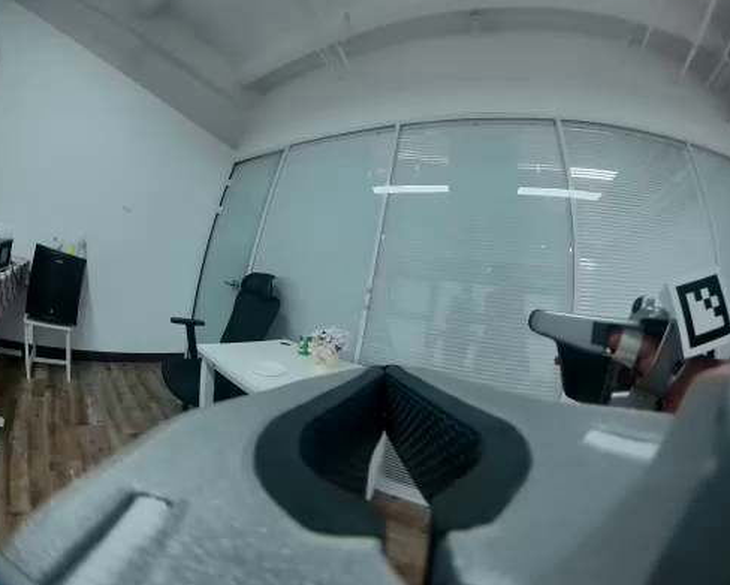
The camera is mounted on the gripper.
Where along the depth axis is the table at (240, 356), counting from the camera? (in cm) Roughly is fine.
100 centimeters
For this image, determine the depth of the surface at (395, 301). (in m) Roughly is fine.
1.29 meters
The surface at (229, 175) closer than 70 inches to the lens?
No
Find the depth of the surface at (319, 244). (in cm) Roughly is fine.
156 centimeters
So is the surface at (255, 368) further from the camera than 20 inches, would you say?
Yes
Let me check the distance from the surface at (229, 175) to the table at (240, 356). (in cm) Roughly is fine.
234 centimeters
